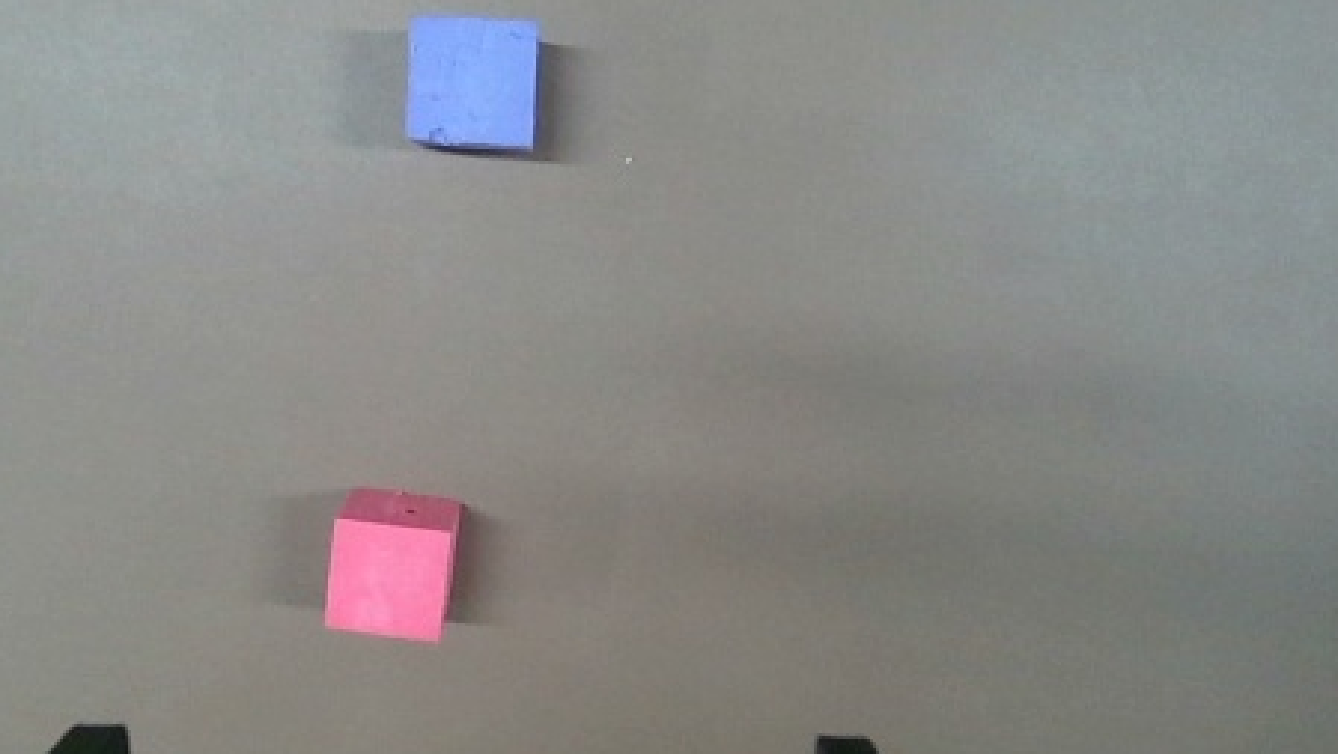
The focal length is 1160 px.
Prompt: Give me the width of the pinkish-red cube @ (388,564), please.
Response: Width-wise, the pinkish-red cube @ (388,564) comes in at 2.5 inches.

Prompt: Does the purple-blue cube @ (472,87) have a width larger than 1 inch? (Y/N)
Response: Y

